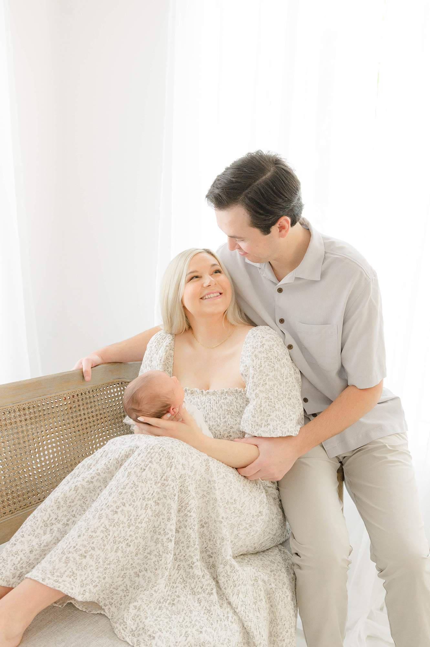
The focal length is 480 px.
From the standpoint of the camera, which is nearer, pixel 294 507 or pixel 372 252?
pixel 294 507

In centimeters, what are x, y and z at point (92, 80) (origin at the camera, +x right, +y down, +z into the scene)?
(-68, -134, 266)

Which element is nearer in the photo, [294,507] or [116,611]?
[116,611]

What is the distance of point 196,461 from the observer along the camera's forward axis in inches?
50.4

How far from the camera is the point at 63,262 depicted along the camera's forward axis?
2.86 m

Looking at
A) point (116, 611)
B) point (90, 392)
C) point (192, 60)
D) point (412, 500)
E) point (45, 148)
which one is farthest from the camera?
point (45, 148)

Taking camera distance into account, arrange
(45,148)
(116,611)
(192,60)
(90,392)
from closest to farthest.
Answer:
1. (116,611)
2. (90,392)
3. (192,60)
4. (45,148)

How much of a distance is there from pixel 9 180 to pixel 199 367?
141 centimetres

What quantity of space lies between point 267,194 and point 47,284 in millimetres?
1752

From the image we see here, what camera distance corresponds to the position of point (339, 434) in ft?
5.28

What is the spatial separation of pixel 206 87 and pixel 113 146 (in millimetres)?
683

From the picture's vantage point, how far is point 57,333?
9.52 ft

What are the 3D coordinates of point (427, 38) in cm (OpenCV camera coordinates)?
(75, -100, 170)

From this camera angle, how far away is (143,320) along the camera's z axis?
2.72m

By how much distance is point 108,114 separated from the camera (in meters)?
2.65

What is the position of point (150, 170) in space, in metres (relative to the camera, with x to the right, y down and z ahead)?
(-0.35, -0.82, 2.58)

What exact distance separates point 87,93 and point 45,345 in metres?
1.45

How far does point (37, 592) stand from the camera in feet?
3.58

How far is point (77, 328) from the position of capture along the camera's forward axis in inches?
114

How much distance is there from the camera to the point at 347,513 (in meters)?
2.02

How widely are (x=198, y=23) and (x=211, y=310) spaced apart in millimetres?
1454

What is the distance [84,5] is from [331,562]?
2888 mm
